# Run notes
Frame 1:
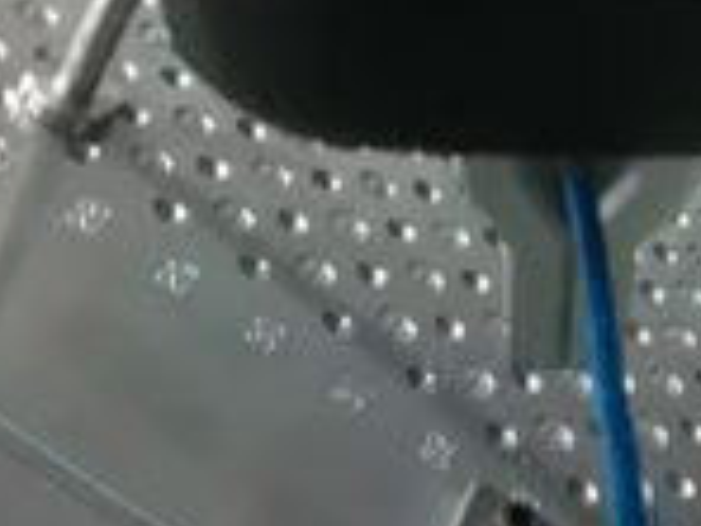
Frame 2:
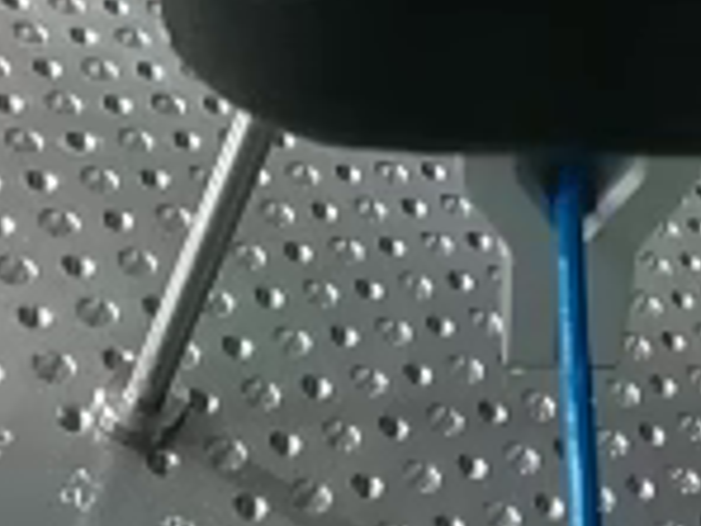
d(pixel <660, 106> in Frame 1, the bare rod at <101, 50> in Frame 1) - 20.3 cm
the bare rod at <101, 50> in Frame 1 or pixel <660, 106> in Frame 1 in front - pixel <660, 106> in Frame 1
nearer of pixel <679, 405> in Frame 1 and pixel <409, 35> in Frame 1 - pixel <409, 35> in Frame 1
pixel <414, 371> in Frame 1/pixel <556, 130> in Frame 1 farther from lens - pixel <414, 371> in Frame 1
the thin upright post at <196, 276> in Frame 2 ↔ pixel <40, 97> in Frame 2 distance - 11.3 cm
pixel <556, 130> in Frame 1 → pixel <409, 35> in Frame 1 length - 1.3 cm
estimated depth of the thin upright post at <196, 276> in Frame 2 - 27.8 cm
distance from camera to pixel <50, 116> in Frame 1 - 29.0 cm
